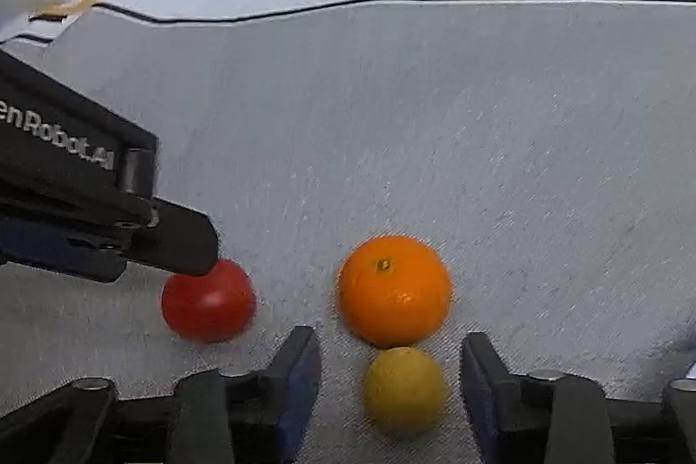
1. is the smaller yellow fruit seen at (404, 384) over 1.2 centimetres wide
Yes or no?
Yes.
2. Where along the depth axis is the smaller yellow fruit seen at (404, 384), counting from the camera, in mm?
It's about 192 millimetres away.
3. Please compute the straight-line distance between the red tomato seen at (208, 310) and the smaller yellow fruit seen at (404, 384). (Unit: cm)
That's roughly 7.4 centimetres.
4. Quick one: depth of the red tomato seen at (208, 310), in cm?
It's 21.5 centimetres away.
